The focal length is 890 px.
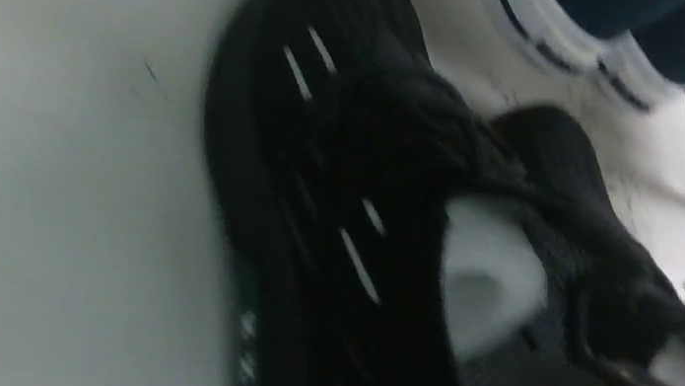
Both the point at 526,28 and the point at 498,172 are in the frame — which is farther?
the point at 526,28

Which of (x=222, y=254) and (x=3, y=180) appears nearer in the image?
(x=3, y=180)

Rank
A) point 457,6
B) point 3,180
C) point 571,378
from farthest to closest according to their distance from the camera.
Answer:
point 457,6 > point 3,180 > point 571,378

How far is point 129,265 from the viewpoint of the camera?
28.9 centimetres

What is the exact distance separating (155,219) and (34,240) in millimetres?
49

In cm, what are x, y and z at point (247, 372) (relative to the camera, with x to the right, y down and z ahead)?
(-3.2, 6.1, 29.7)

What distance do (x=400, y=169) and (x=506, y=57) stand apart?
0.961 feet

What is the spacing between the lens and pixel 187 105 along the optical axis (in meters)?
0.34

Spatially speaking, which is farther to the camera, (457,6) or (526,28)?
(457,6)

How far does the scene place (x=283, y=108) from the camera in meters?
0.31

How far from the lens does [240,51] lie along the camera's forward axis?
13.33 inches

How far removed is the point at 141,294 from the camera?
0.29 meters

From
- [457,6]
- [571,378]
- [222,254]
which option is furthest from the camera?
[457,6]

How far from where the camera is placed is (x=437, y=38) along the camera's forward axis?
19.79 inches

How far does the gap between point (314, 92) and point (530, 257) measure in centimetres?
9.2

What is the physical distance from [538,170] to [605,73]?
0.05 metres

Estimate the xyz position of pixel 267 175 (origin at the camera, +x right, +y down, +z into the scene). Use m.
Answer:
(-0.026, -0.006, 0.305)

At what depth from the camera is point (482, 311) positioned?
11.40 inches

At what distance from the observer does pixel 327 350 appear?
0.887 feet

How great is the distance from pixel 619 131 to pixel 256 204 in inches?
16.16

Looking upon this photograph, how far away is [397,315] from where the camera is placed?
26.3cm

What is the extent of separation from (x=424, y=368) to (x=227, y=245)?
0.10 metres

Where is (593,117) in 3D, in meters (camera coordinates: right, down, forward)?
(0.168, -0.050, 0.626)
